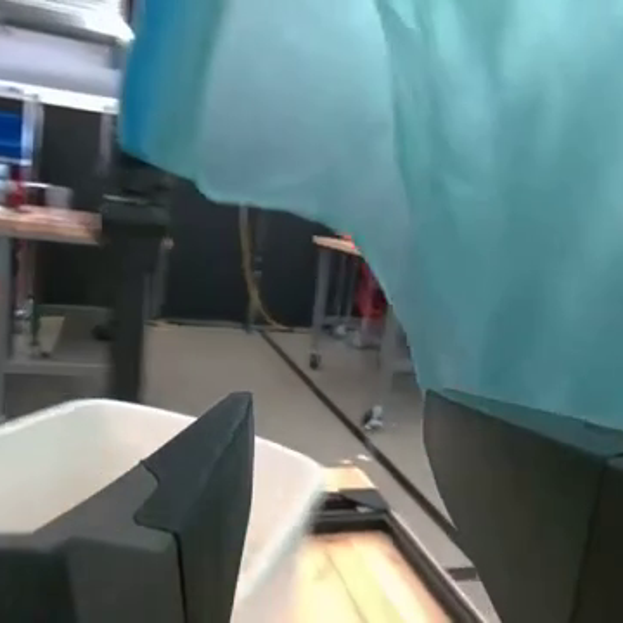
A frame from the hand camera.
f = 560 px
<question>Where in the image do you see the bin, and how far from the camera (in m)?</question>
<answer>(25,468), 0.333m</answer>
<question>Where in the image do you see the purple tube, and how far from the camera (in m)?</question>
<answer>I can't tell, because I don't see any purple tube.</answer>
